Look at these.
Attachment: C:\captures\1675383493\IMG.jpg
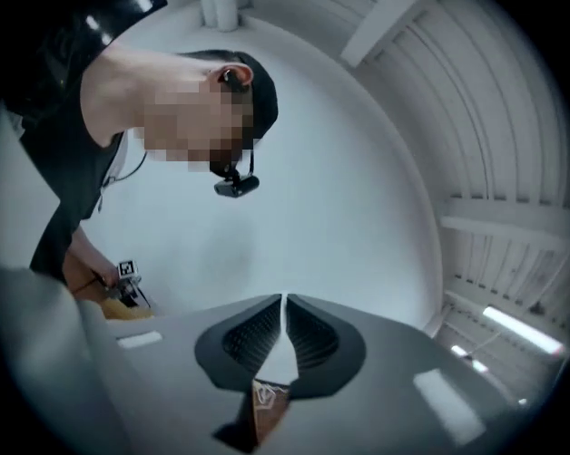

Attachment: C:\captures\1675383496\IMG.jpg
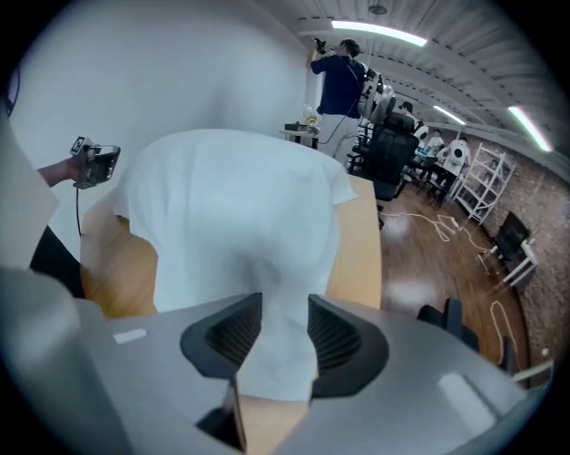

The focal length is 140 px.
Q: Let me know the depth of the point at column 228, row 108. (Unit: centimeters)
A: roughly 126.2cm
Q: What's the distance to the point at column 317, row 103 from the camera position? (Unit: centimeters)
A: roughly 307.4cm
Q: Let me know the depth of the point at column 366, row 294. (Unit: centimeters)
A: roughly 20.4cm
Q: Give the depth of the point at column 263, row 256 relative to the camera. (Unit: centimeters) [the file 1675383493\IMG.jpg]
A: roughly 82.0cm
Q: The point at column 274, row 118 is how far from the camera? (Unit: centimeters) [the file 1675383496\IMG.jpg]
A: roughly 215.3cm
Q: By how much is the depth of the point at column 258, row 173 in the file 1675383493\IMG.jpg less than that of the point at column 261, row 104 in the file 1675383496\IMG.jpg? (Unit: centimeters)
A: 98.7cm
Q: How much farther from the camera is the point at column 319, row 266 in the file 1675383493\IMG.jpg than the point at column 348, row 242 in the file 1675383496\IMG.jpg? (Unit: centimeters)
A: 63.3cm
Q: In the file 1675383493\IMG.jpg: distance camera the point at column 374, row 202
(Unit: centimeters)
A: roughly 90.6cm
